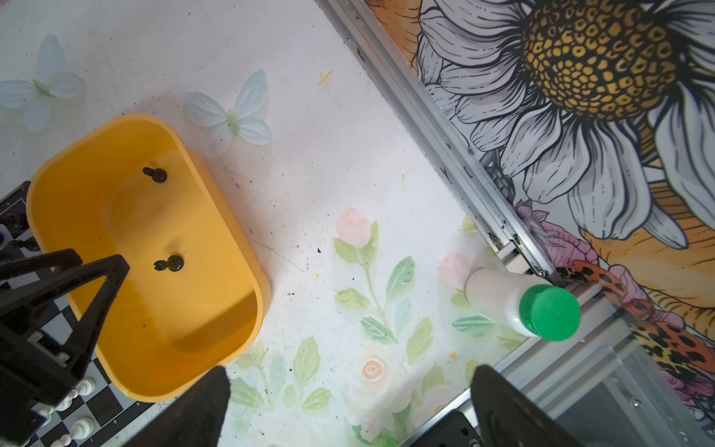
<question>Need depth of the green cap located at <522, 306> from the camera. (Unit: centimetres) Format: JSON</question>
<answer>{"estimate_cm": 20.7}</answer>
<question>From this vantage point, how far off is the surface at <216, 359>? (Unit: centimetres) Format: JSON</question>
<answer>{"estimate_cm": 25.5}</answer>
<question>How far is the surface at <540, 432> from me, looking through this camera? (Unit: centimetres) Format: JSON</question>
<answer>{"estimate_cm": 6.1}</answer>
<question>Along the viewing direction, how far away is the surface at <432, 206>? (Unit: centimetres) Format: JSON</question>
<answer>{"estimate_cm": 30.6}</answer>
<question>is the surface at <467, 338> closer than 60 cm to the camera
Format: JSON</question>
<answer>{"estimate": true}</answer>
